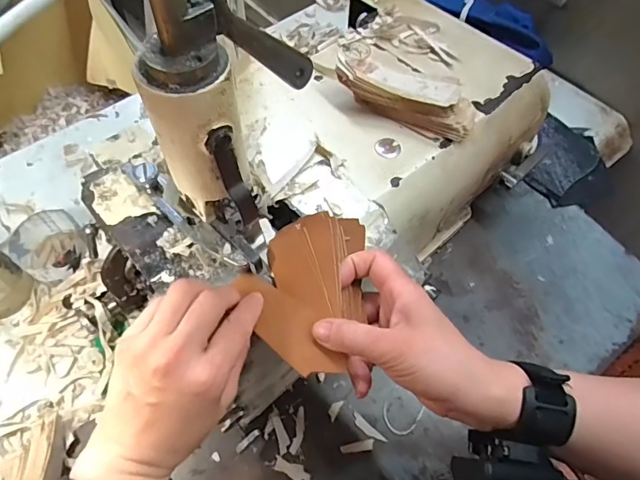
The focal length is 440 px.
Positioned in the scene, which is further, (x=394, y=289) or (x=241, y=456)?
(x=241, y=456)

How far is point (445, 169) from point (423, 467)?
0.278 m

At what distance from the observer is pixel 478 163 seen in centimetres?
45.7

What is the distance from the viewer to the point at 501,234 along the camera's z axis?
0.539 meters

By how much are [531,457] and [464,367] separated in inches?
3.06

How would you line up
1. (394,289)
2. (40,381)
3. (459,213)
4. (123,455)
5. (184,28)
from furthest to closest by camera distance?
(459,213)
(40,381)
(394,289)
(123,455)
(184,28)

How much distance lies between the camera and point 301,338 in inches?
11.78

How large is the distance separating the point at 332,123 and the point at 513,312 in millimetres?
282

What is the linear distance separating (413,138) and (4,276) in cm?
41.9

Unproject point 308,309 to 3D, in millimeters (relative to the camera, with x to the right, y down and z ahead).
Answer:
(-8, 49, 313)

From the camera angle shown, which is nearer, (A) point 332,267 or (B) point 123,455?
(B) point 123,455

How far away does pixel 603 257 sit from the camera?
1.710 feet

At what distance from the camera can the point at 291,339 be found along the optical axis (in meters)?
0.300

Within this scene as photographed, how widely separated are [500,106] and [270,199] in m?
0.255

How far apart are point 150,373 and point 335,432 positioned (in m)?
0.231

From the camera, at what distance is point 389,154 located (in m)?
0.419

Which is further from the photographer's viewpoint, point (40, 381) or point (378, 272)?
point (40, 381)

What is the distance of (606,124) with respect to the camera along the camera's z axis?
604mm

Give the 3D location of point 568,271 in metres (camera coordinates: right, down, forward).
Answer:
(0.283, 0.036, 0.511)

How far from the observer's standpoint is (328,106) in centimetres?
44.0

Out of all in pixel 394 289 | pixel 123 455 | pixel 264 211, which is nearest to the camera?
pixel 123 455

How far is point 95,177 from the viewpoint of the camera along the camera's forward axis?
387 mm

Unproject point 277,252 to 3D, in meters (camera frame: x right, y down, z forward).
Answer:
(-0.033, 0.010, 0.346)
